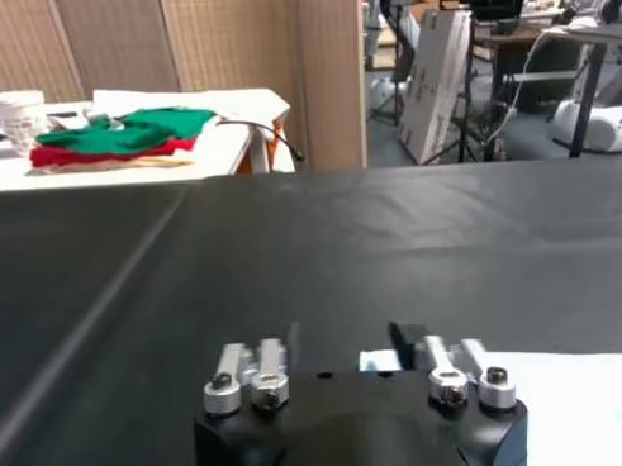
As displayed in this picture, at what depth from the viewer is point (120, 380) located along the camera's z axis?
265mm

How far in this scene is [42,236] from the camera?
1.443 feet

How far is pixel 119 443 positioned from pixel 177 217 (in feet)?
0.859

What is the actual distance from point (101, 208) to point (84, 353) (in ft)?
0.795

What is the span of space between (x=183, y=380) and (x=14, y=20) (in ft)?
6.146

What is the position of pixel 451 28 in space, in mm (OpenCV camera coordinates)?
(725, -1052, 2100)

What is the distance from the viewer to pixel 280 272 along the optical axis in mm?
348

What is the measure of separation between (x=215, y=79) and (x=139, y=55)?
281mm

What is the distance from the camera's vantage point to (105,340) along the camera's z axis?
298mm

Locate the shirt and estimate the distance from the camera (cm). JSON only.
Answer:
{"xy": [608, 400], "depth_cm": 21.2}

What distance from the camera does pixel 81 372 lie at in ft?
0.897

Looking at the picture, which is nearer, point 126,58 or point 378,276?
point 378,276

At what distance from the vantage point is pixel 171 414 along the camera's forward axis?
0.240 meters

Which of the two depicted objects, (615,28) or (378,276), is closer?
(378,276)

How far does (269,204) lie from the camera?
1.507ft

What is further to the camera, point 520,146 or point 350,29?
point 520,146

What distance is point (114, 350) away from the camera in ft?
0.947

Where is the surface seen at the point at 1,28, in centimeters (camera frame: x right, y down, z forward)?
(-113.0, -74.8, 156.5)
